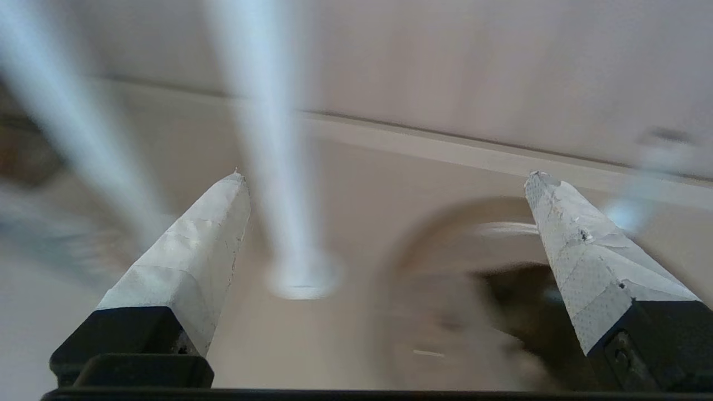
The z-distance from the camera to the spot at pixel (x=525, y=214) is 38.7 centimeters.
Seen from the camera, the spot at pixel (x=216, y=170) lies at a depth of 41.6 centimeters.
As the crow flies, the spot at pixel (x=216, y=170) to the spot at pixel (x=525, y=214) is 34.7 centimeters.
